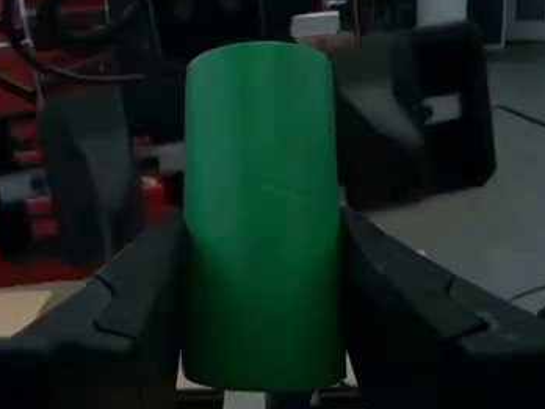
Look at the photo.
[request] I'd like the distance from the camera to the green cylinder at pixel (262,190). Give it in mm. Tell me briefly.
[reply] The z-distance from the camera to the green cylinder at pixel (262,190) is 89 mm.
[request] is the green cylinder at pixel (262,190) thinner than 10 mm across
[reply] no
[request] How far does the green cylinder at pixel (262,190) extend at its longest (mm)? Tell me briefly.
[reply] The estimated length of the green cylinder at pixel (262,190) is 60 mm.
